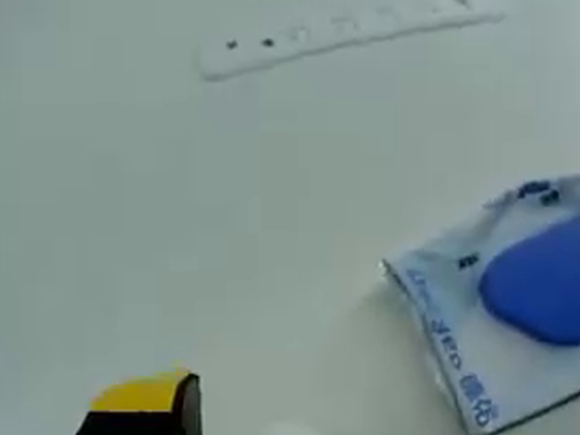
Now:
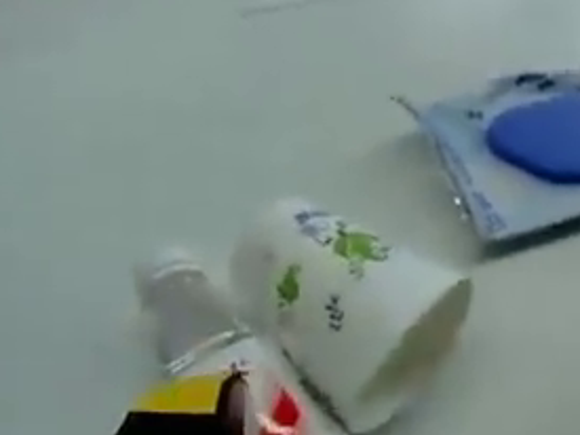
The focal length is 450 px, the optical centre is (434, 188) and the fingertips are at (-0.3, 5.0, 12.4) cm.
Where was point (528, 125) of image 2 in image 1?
[528, 271]
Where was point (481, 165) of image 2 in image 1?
[473, 327]
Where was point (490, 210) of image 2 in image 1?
[480, 395]
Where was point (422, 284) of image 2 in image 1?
out of view
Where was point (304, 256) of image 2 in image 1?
out of view
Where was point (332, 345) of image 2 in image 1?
out of view
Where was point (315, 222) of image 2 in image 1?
out of view
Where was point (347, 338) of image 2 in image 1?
out of view
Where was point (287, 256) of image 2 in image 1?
out of view
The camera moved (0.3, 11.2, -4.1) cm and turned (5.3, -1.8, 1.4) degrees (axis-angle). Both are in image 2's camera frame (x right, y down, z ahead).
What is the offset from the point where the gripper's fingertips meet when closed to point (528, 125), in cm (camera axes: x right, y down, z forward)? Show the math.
Same point in image 1: (528, 271)
Lens distortion: small
Without the rotation = (528, 271) rotated by (-5.3, 1.8, -1.4) degrees = (548, 313)
Parallax in y = 313 - 125 = 188 px
Pixels from centre = 313 - 188 = 125 px
Depth = (focal length × move down - pixels from centre × move ahead) / parallax = (450 × 11.2 - 125 × (-4.1)) / 188 = (5040 - (-512.5)) / 188 = 5552.5 / 188 = 29.5 cm
Right of the camera ≈ 6.3 cm
Down from the camera ≈ -4.2 cm
From the fingertips = (right, down, depth) - fingertips = (6.3, -4.2, 29.5) - (-0.3, 5.0, 12.4) = (6.6, -9.2, 17.1) cm
Between the fingers? no
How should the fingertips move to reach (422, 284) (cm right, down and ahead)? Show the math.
Same point in image 1: out of view, so can't triangulate
Estimated depth ≈ 14.9 cm
Right of the camera = (x - centre x) × depth / focal length = (422 - 434) × 14.9 / 450 = -0.4 cm
Down from the camera = (y - centre y) × depth / focal length = (284 - 188) × 14.9 / 450 = 3.2 cm
From the fingertips = (right, down, depth) - fingertips = (-0.4, 3.2, 14.9) - (-0.3, 5.0, 12.4) = (-0.1, -1.8, 2.5) cm
Between the fingers? no
